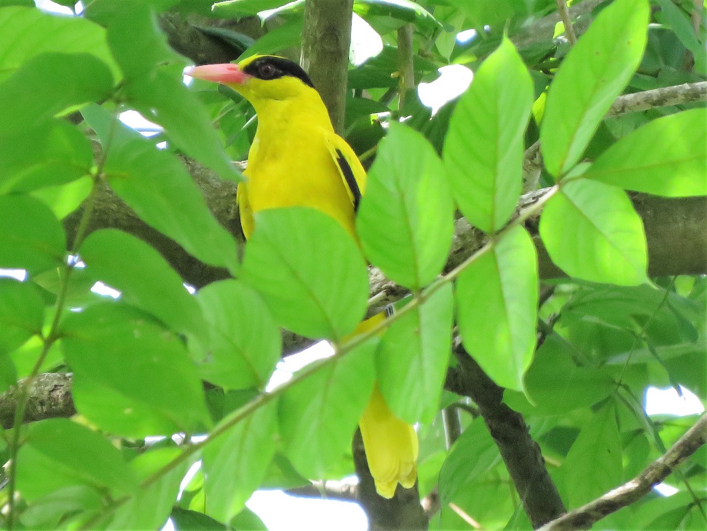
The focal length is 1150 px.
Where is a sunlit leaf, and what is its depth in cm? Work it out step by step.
Position in the image: (406, 209)
Endpoints: (403, 126), (410, 287)
Span in the image = √((410 − 403)² + (287 − 126)²) = 161 px
Actual span ≈ 7.8 cm
Depth = focal length × actual span / span in the image = 1150 × 7.8 / 161 = 55.7 cm
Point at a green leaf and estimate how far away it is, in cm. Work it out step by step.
Position in the image: (489, 140)
Endpoints: (478, 226), (505, 39)
Span in the image = √((505 − 478)² + (226 − 39)²) = 189 px
Actual span ≈ 9.1 cm
Depth = focal length × actual span / span in the image = 1150 × 9.1 / 189 = 55.4 cm
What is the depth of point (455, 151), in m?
0.559
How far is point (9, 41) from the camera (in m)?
0.571
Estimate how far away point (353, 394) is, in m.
0.556
